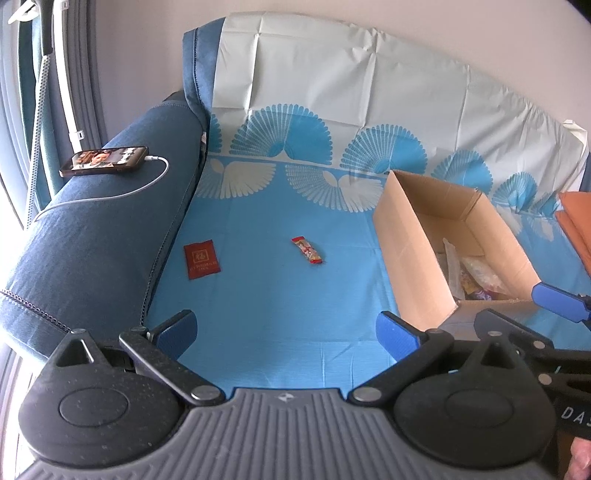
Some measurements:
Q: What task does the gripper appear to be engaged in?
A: Possibly packing small items into a box
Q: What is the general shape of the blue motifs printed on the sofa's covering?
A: Fan-like, similar to scallop shells
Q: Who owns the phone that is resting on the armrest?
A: The photo cannot tell.
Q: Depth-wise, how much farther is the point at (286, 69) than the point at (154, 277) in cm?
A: 17.9 cm
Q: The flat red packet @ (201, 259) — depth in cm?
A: 48.9 cm
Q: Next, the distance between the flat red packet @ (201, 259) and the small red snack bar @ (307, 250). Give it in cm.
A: 20.1 cm
